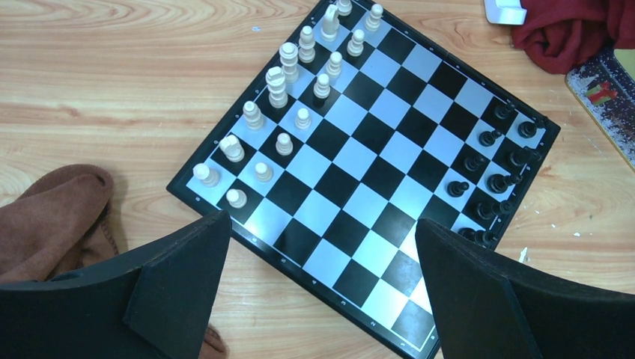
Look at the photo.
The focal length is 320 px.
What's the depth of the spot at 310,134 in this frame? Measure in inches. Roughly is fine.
12
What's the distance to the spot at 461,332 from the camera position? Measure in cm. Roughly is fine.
10
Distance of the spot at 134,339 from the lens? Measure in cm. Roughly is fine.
8
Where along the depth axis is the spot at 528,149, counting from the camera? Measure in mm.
297
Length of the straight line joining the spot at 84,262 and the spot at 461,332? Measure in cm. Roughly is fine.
31
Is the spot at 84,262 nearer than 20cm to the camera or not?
nope
